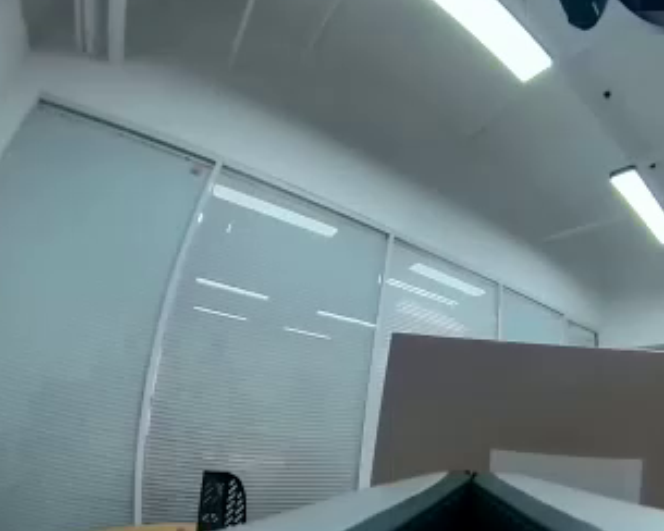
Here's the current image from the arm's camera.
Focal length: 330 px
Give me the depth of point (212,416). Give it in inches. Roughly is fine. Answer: About 60 in from the camera.
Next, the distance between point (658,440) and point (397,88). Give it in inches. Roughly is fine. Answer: 115 in
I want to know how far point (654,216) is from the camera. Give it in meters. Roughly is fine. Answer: It's about 1.70 m away.
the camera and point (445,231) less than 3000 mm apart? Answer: yes
